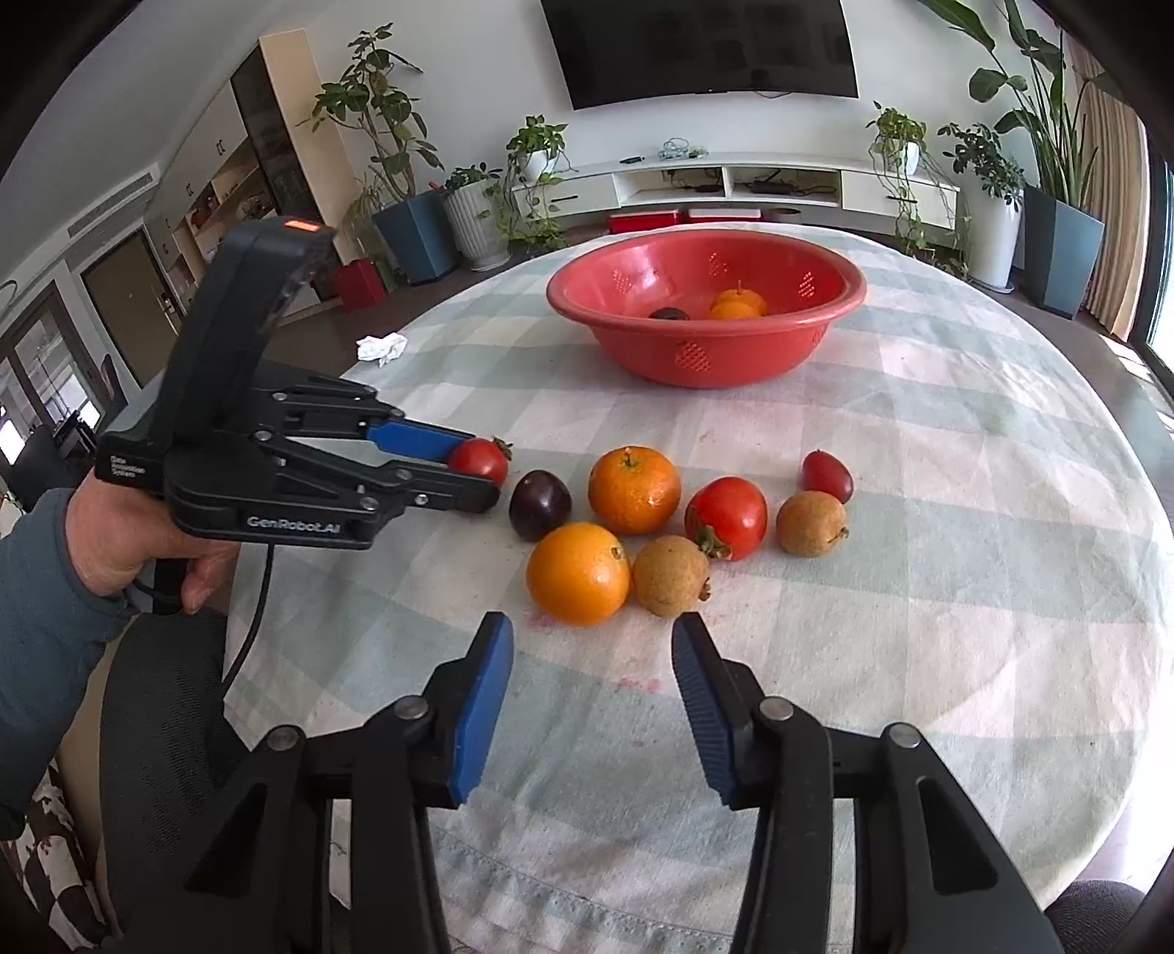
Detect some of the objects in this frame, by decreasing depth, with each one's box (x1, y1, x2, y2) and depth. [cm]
blue plant pot: [371, 189, 460, 285]; 199.2 cm
green potted plant: [444, 162, 510, 272]; 181.5 cm
green potted plant: [507, 114, 567, 183]; 159.1 cm
white TV cabinet: [533, 153, 958, 230]; 122.6 cm
white crumpled tissue: [357, 332, 407, 367]; 36.5 cm
red plastic basin: [547, 228, 867, 388]; 29.9 cm
orange fruit: [711, 283, 770, 316]; 25.5 cm
orange fruit: [709, 299, 762, 320]; 23.3 cm
orange fruit: [588, 446, 681, 534]; 17.3 cm
orange fruit: [526, 522, 630, 625]; 14.7 cm

